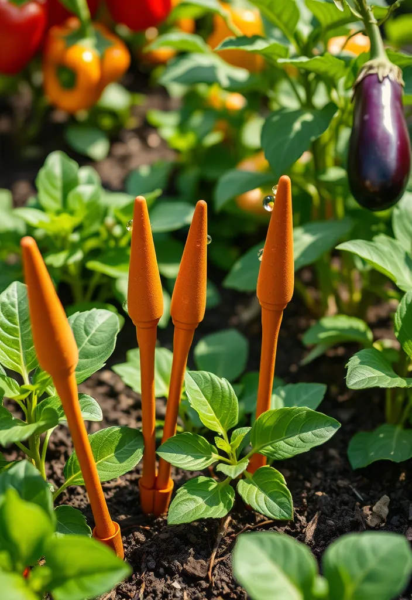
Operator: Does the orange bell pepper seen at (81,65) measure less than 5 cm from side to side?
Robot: no
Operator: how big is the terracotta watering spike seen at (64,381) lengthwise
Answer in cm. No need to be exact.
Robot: 20
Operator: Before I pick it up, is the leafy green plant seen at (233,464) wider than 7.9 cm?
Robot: yes
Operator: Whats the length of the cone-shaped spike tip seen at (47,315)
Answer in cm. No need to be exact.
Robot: 8
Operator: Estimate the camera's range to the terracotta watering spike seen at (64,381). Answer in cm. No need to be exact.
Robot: 59
